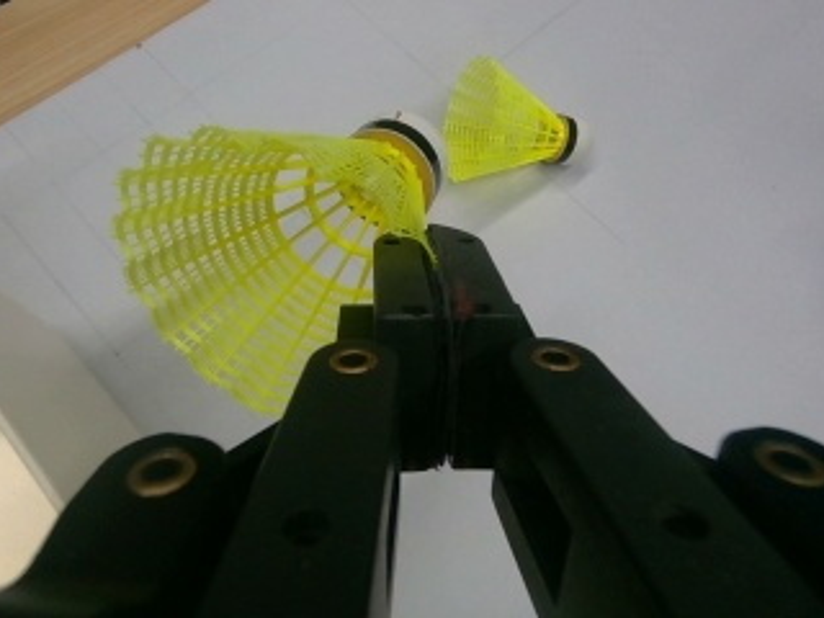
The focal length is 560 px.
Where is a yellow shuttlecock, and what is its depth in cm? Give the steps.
Location: (505, 132)
Opposite edges: (502, 66), (519, 162)
Size in the image = sqrt((519 - 502)^2 + (162 - 66)^2) = 97 px
Physical size: about 5.1 cm
Depth = focal length * physical size / size in the image = 560 * 5.1 / 97 = 29.4 cm
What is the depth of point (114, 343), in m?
0.28
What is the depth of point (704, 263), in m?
0.31
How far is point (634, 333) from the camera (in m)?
0.30
